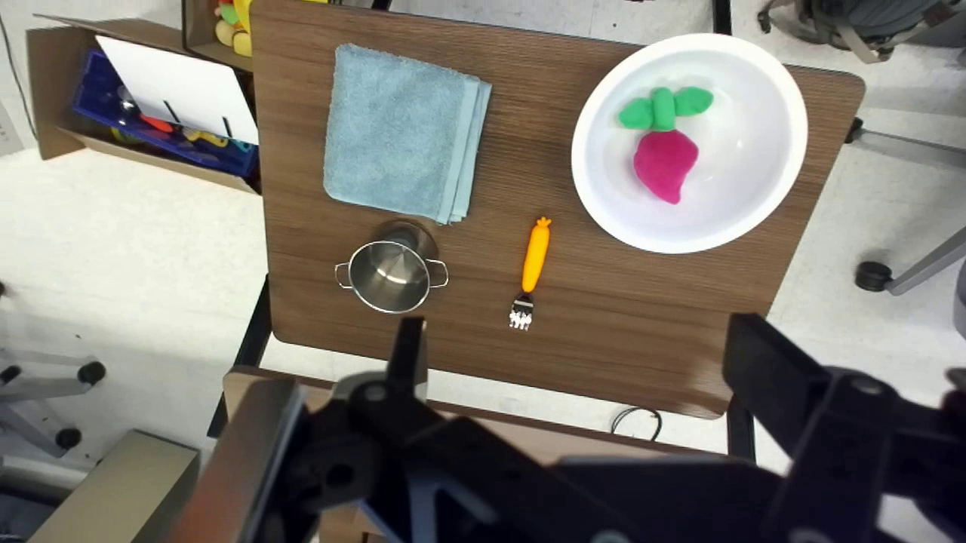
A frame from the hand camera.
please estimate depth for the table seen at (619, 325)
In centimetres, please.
Around 70.0 cm.
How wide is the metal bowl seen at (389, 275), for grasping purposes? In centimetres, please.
Best guess: 10.9 cm.
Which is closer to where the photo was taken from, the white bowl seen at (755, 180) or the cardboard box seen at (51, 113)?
The white bowl.
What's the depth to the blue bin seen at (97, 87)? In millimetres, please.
Around 1155 mm.
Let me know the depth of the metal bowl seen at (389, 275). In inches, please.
Estimated at 27.2 in.
